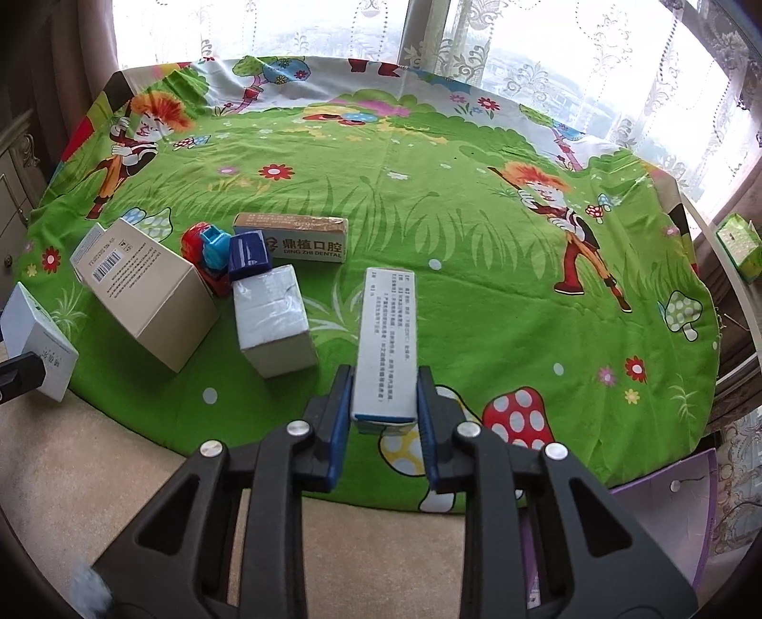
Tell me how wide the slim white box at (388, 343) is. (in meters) Around 0.023 meters across.
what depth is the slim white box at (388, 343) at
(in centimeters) The camera is 11.5 centimeters from the slim white box at (388, 343).
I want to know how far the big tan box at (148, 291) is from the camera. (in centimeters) Looks like 11.4 centimeters.
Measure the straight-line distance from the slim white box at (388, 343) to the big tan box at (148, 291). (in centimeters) They're about 12.4 centimeters apart.
